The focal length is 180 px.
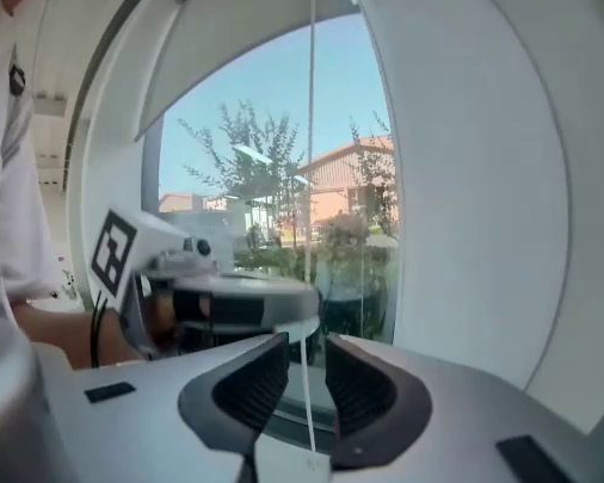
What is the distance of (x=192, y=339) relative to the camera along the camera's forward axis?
0.422 ft

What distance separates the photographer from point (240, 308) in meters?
0.11

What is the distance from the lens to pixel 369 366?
0.06 metres

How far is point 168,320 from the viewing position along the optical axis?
123 millimetres

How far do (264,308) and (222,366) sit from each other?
5.2cm

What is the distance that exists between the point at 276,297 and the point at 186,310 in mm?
65

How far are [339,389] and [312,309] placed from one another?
2.15 inches

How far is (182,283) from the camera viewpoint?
108 millimetres

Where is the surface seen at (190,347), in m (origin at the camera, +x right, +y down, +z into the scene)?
(-0.095, 0.089, 0.127)

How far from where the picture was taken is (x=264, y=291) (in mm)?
114

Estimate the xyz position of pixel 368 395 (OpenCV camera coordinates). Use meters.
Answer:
(0.027, 0.064, 0.058)

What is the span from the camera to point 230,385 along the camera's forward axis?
5.9 cm

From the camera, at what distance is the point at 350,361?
0.239 ft

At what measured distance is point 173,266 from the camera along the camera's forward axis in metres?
0.12

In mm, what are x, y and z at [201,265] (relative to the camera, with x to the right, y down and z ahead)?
(-88, 21, 147)
